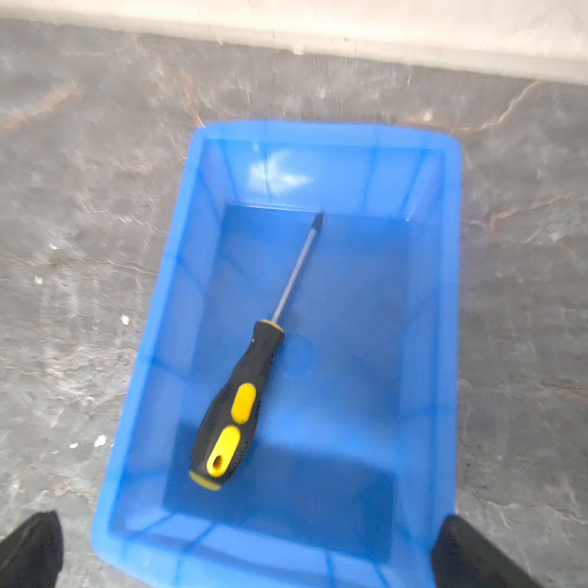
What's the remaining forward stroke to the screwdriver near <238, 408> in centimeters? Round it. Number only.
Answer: 9
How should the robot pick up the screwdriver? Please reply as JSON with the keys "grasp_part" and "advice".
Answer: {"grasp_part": "handle", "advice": "Close the jaws across the narrow side of the handle, keep clear of the tray walls, and lift straight up."}
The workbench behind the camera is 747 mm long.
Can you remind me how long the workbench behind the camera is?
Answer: The workbench behind the camera is 747 mm long.
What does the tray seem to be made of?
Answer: Blue plastic
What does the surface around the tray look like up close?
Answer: It is a mottled dark grey with crack-like lines and a few small white specks.
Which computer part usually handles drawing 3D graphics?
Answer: The graphics card (GPU)
